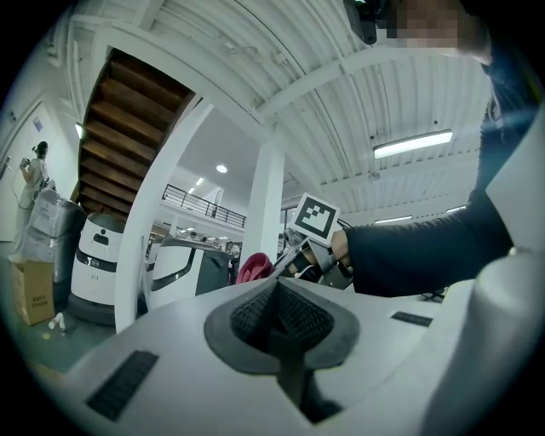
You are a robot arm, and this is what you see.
Input: If I'm looking through this camera, how far away is the surface at (333, 109)?
Output: around 123.7 centimetres
Input: The surface at (220, 103) from the surface at (301, 220), distance?
Output: around 157.8 centimetres
Input: What's farther from the viewpoint: the surface at (339, 254) or the surface at (220, 103)?
Output: the surface at (220, 103)
